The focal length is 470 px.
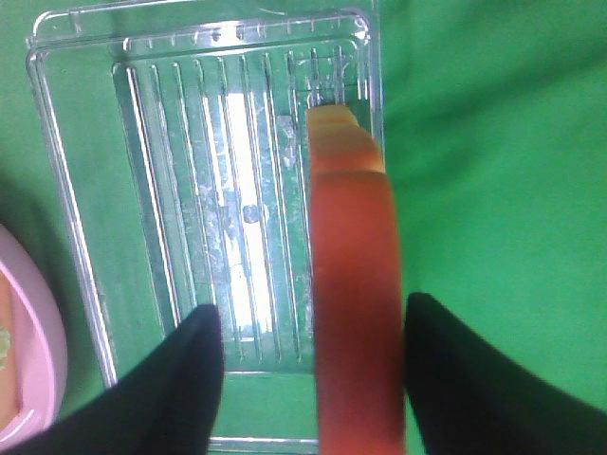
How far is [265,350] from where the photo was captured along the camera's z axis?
263 mm

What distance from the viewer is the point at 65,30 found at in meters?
0.227

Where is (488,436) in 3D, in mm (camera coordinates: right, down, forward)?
(27, 33, 71)

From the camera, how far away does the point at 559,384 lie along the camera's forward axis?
247 mm

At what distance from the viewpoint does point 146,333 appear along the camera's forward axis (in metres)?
0.270

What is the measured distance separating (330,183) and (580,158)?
0.166 meters

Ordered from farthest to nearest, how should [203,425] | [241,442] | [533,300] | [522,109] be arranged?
[241,442] > [533,300] > [522,109] > [203,425]

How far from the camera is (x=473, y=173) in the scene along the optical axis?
0.222 m

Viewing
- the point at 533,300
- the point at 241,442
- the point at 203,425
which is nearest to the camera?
the point at 203,425

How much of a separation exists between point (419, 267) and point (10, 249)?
204 millimetres

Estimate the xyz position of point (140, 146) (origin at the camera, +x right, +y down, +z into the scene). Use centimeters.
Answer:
(-8.2, -3.2, 23.8)

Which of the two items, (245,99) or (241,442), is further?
(241,442)

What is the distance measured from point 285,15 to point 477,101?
9.4 cm

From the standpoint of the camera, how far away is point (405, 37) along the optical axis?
0.685 feet

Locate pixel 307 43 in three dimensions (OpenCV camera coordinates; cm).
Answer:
(0.2, -7.5, 21.5)

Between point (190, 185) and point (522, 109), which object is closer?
point (522, 109)

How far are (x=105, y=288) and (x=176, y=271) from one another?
0.044m

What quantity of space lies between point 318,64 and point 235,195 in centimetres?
7.5

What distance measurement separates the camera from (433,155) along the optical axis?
0.222 meters

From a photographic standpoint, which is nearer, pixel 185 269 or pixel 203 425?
pixel 203 425

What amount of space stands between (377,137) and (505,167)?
6.0cm

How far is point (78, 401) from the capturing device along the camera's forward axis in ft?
0.949

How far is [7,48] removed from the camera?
233mm
